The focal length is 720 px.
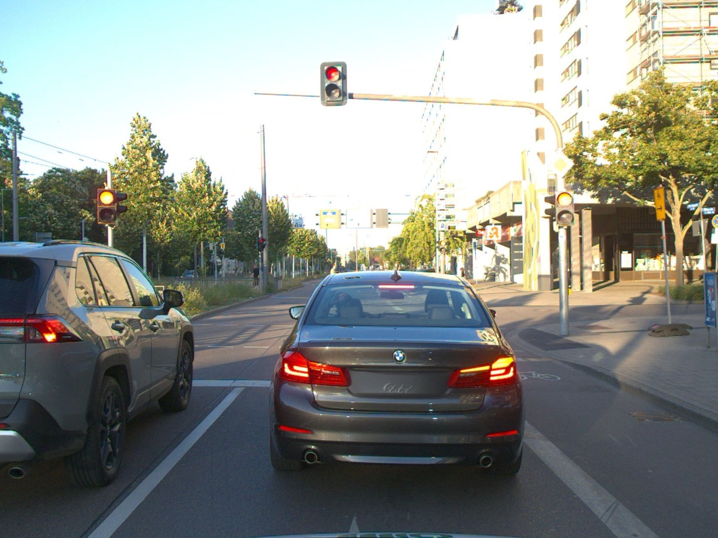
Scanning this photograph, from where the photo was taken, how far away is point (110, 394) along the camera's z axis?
501cm

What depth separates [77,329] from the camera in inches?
181

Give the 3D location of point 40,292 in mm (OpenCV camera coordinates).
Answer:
(-1902, 131, 4317)

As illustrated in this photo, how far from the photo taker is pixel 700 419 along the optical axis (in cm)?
748

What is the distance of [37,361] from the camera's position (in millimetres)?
4263

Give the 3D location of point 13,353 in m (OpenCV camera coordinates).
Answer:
(-2.03, 0.47, 4.24)

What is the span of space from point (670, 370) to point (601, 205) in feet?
107

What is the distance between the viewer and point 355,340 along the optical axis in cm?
463

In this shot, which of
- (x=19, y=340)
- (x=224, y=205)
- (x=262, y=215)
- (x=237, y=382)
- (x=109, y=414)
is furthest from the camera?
(x=262, y=215)

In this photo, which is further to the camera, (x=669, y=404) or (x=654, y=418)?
(x=669, y=404)

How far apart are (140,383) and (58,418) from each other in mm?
1368

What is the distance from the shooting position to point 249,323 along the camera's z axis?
19454 mm

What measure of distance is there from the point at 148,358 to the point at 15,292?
1.89 meters

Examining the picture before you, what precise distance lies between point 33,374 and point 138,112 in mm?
23479

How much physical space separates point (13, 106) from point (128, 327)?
228 feet

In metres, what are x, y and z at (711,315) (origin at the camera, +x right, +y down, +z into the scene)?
(6.09, 0.77, 12.57)

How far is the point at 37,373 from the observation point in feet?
14.0

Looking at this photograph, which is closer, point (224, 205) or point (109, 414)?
point (109, 414)

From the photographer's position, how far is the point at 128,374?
549 cm

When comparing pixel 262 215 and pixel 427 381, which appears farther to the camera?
pixel 262 215

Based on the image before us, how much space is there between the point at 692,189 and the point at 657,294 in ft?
23.6

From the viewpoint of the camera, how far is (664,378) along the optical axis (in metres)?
9.37

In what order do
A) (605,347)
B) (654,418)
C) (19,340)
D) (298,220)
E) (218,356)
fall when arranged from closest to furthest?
(19,340), (654,418), (218,356), (605,347), (298,220)
